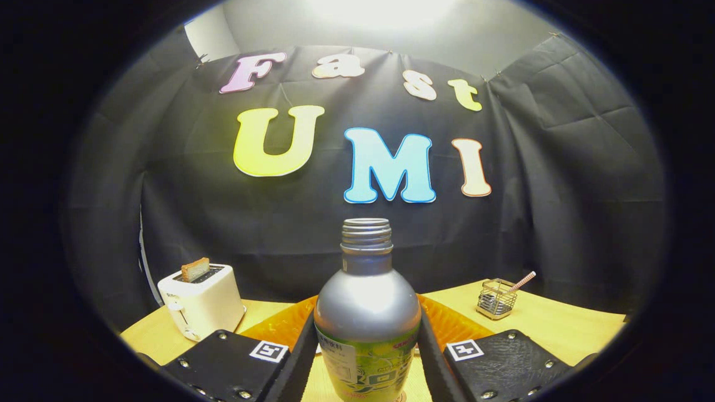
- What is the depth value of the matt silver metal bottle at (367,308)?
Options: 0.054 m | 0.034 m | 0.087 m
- 0.087 m
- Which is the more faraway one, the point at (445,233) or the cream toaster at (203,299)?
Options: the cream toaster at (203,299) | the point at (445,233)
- the point at (445,233)
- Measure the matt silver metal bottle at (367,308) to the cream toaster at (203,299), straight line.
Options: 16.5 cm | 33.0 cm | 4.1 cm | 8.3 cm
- 33.0 cm
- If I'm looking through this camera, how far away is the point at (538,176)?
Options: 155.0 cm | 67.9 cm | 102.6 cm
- 67.9 cm
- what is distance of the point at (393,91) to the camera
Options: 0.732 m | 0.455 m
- 0.732 m
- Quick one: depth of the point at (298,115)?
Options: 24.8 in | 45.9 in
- 24.8 in
